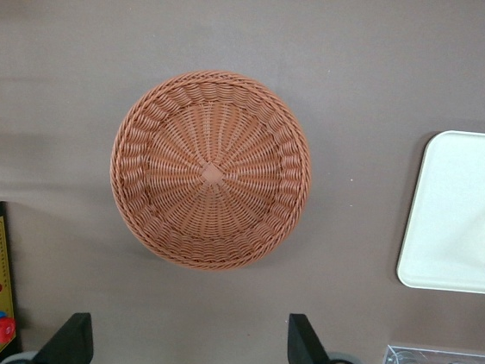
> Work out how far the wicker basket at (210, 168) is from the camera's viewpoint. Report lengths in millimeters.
529 millimeters
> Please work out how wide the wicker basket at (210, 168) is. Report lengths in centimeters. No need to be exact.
29 centimeters
